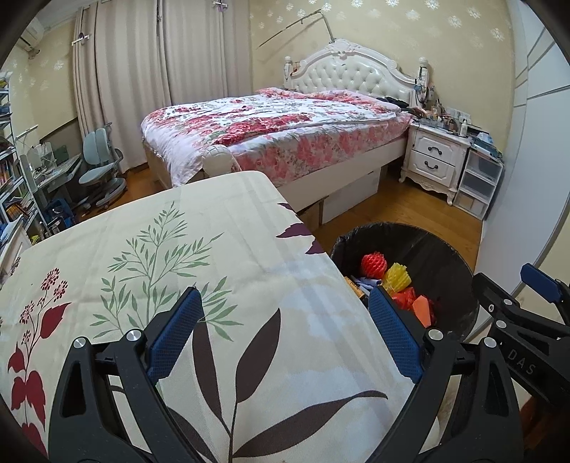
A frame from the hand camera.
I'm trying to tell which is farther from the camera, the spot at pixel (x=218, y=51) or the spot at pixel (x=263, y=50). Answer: spot at pixel (x=263, y=50)
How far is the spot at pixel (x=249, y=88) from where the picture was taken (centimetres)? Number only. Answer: 284
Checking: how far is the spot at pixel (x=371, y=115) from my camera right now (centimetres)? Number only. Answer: 118
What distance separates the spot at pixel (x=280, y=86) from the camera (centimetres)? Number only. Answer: 275
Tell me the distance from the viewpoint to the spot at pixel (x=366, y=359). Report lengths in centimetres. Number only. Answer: 16
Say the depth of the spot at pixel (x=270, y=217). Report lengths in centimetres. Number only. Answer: 31
